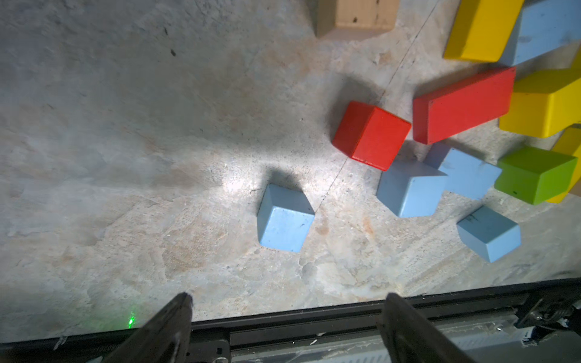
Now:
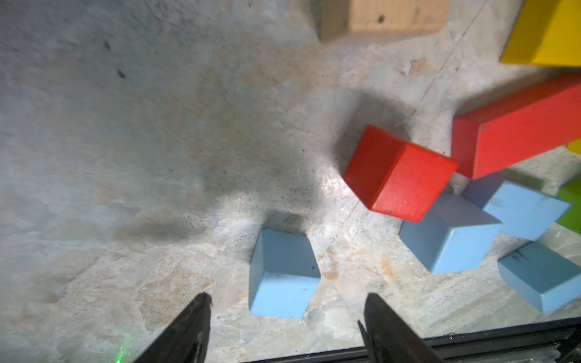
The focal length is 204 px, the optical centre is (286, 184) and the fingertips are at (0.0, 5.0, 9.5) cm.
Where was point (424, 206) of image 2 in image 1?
[389, 156]
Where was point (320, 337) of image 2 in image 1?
[313, 292]
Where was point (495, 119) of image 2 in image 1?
[440, 97]
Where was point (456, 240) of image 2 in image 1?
[415, 187]
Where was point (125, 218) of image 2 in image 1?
[161, 169]
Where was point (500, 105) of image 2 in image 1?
[445, 89]
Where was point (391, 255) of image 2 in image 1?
[370, 214]
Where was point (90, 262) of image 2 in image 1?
[127, 207]
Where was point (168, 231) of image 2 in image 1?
[194, 183]
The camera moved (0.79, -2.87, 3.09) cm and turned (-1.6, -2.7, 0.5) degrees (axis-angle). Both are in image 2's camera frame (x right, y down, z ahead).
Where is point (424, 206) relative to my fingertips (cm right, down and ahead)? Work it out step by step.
In image 1: (389, 156)
Lens distortion: small, but non-square pixels can throw off triangulation
Depth ≈ 8.9 cm
Right of the camera = (x - centre x) · depth / focal length = (424 - 286) · 8.9 / 204 = 6.0 cm
Down from the camera = (y - centre y) · depth / focal length = (206 - 184) · 8.9 / 204 = 1.0 cm
Offset = (right, down, depth) - fingertips = (6.0, 1.0, 8.9) - (0.0, 5.0, 9.5) = (6.0, -4.0, -0.6) cm
Between the fingers? no
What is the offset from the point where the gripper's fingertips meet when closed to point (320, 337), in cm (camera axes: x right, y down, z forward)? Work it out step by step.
In image 1: (313, 292)
Lens distortion: small
Without the rotation = (313, 292) rotated by (1.6, 2.7, -0.5) degrees = (323, 285)
Shift in y = 285 - 337 = -52 px
Pixels from centre = 285 - 184 = 101 px
Depth = (focal length · move down - pixels from centre · move ahead) / shift = (204 · (-2.87) - 101 · 3.09) / (-52) = (-585.48 - 312.09) / (-52) = -897.57 / (-52) = 17.3 cm
Right of the camera ≈ 2.9 cm
Down from the camera ≈ 12.1 cm
Offset = (right, down, depth) - fingertips = (2.9, 12.1, 17.3) - (0.0, 5.0, 9.5) = (2.9, 7.1, 7.8) cm
Between the fingers? no
